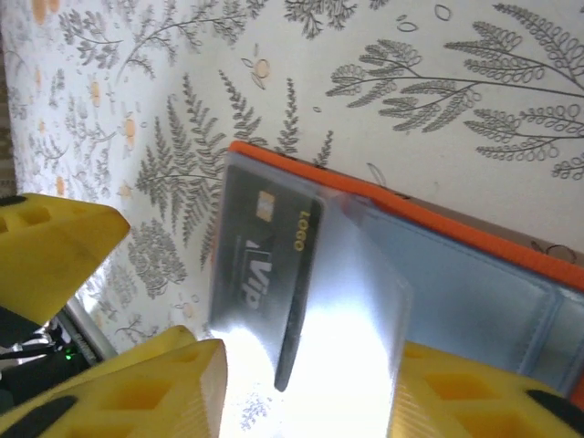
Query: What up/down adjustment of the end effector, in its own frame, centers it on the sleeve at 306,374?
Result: down 4.3 cm
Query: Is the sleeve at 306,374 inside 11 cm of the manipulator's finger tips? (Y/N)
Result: Y
